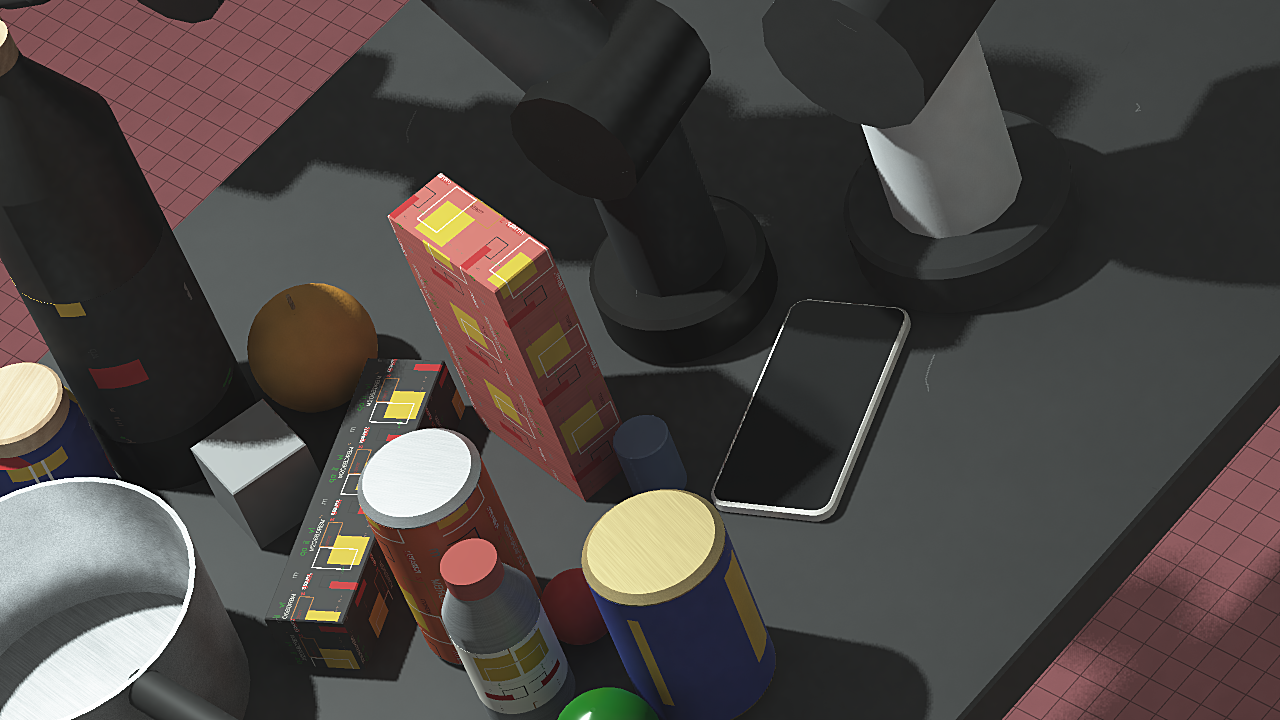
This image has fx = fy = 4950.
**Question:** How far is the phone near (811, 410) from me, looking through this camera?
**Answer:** 2.63 metres

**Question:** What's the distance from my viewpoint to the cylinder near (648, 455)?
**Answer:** 2.59 metres

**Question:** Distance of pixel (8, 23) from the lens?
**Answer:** 4.54 metres

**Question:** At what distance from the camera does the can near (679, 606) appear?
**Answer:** 2.44 metres

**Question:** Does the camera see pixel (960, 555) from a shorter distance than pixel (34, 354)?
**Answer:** yes

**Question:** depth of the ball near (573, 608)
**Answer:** 2.54 metres

